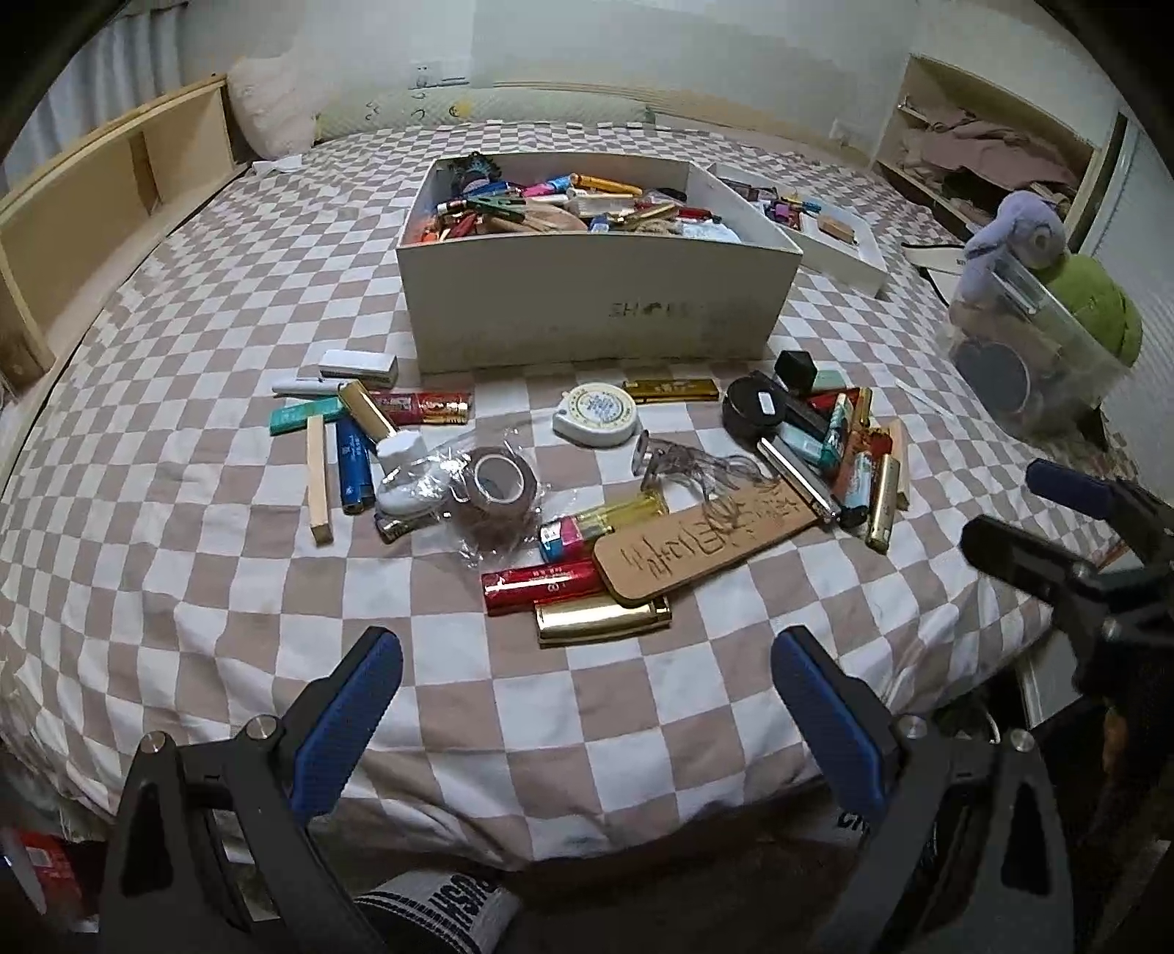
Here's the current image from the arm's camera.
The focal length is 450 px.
Which direction in the image, down or up, should the gold lighter at (602,621) be moved toward the round white tape measure?
up
If the gripper fingers can only open to 0.04 metres, is the gold lighter at (602,621) narrow enough to fit between them? True or false?
True
How must the red lighter at (544,584) translate in the camera frame (left/right, up/down, forward/back) to arrive where the round white tape measure at (596,415) is? Answer in m. Round it. Count right and up and forward as positive.
[0.03, 0.10, 0.07]
Does the round white tape measure span more than 0.1 metres in width? True or false?
False
With respect to the picture, does the white box at (599,305) head down or up to reach the gold lighter at (602,621)?
down
